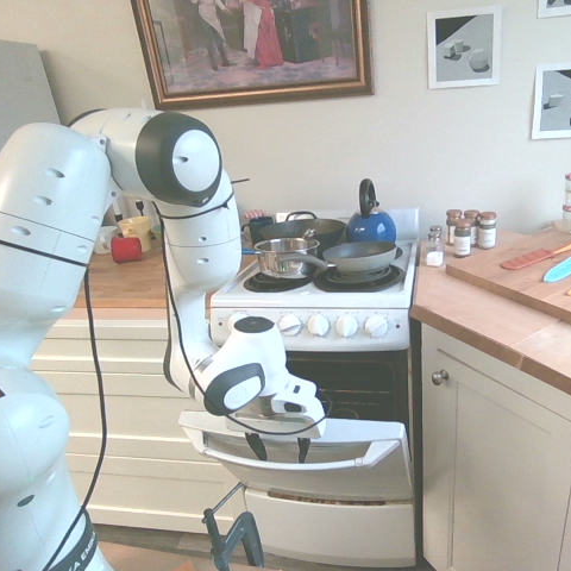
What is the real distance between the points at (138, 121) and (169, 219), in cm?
15.1
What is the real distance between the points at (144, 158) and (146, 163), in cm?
0.5
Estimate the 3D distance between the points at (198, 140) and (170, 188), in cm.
6.1
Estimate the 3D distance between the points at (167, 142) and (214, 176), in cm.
7.2
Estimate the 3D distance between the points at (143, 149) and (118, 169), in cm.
5.1
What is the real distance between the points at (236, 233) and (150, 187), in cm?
16.5
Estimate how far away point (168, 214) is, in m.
0.626
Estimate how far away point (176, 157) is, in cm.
50.0
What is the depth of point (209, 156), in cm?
53.3
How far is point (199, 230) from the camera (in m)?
0.626
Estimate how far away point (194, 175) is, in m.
0.520
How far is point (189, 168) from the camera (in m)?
0.512
